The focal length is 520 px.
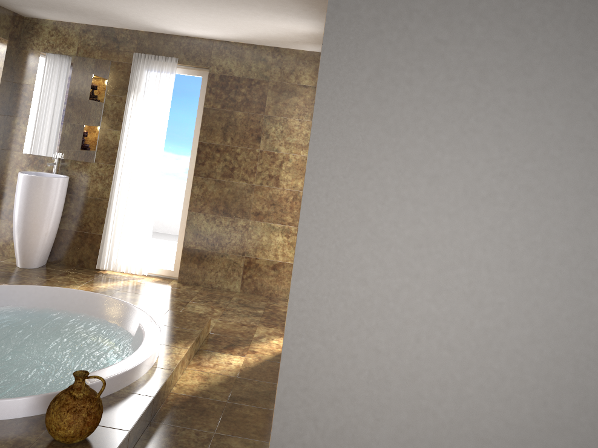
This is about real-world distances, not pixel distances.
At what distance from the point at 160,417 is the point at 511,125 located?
2.41 m

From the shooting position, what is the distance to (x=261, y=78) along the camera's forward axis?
17.0 ft

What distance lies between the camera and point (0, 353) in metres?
3.26

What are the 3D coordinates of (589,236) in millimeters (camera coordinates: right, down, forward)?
(781, 29, 1451)

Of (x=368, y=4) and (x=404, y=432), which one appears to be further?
(x=404, y=432)

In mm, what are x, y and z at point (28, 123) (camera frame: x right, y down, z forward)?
(-2839, -1040, 5371)

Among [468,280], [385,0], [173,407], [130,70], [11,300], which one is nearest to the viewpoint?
[385,0]

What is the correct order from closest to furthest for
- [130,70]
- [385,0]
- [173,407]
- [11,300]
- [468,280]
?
[385,0], [468,280], [173,407], [11,300], [130,70]

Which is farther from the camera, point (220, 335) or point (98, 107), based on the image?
point (98, 107)

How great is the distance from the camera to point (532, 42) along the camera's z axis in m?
1.39

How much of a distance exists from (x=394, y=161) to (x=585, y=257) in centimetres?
56

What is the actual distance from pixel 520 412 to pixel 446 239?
0.48 meters

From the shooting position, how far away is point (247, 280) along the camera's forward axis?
5.45 m

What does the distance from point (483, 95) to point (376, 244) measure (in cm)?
51

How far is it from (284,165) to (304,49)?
47.1 inches

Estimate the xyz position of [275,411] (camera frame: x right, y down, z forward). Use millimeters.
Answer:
(-63, 492, 1560)

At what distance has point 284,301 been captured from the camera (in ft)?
17.6

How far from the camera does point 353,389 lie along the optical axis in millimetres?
1540

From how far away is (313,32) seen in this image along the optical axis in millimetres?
4290

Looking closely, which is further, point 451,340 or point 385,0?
point 451,340

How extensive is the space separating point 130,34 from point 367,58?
451cm

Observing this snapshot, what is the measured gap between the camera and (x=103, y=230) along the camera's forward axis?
17.8 ft

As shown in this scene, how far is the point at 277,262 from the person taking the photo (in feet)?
17.8
